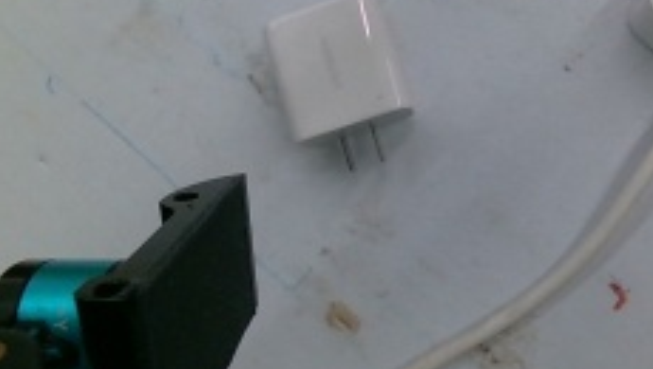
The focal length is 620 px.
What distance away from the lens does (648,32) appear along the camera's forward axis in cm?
21.8

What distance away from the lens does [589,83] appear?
234mm

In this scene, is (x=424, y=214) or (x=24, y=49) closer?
(x=424, y=214)

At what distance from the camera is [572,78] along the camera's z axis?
23.6cm

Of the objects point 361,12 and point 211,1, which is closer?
point 361,12

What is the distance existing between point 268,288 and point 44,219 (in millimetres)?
106

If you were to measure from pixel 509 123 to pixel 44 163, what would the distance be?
20.2 centimetres

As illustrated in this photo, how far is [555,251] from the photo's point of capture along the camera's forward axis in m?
0.23

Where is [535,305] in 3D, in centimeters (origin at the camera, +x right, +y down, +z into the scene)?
(8.2, 4.8, 23.3)

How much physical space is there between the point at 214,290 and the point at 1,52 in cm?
24.8

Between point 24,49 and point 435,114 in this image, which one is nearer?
point 435,114

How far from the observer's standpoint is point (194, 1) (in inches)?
10.86

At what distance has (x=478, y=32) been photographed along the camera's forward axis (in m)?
0.25

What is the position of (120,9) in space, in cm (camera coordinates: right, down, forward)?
(-8.7, -7.5, 28.4)

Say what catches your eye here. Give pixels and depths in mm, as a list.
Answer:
- little white plug (336, 69): 232 mm

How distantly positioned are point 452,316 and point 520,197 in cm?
5.5

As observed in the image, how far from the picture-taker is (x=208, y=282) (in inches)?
3.69

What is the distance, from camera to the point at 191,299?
0.288ft
